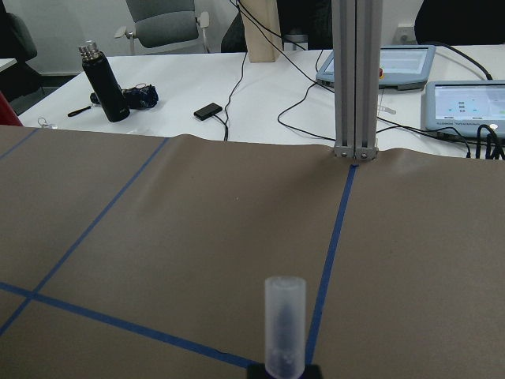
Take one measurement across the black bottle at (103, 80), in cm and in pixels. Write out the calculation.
True size ≈ 6.7 cm
Endpoints: (92, 86), (113, 75)
Size in the image = √((113 − 92)² + (86 − 75)²) = 24 px
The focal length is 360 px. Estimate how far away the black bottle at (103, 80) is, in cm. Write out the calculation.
Depth = focal length × true size / size in the image = 360 × 6.7 / 24 = 100.5 cm
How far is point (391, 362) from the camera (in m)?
0.35
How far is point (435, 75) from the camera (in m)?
0.93
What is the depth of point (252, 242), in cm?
51.3
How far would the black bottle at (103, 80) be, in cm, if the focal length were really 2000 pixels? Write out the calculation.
Depth = focal length × true size / size in the image = 2000 × 6.7 / 24 = 558.3 cm
